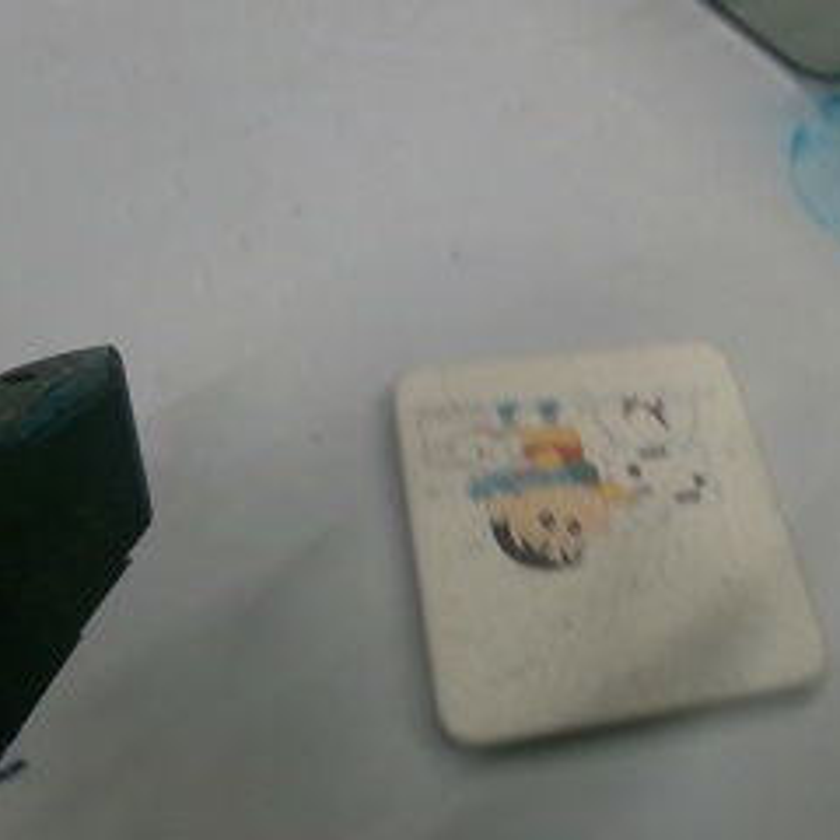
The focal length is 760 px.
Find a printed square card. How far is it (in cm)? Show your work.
Position in the image: (607, 533)
Edge pixels: (581, 356), (636, 719)
Size in pixels = √((636 − 581)² + (719 − 356)²) = 367 px
Actual size ≈ 6.0 cm
Depth = focal length × actual size / size in pixels = 760 × 6.0 / 367 = 12.4 cm
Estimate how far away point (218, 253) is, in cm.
13.8
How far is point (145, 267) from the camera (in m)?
0.135
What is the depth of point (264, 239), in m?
0.140
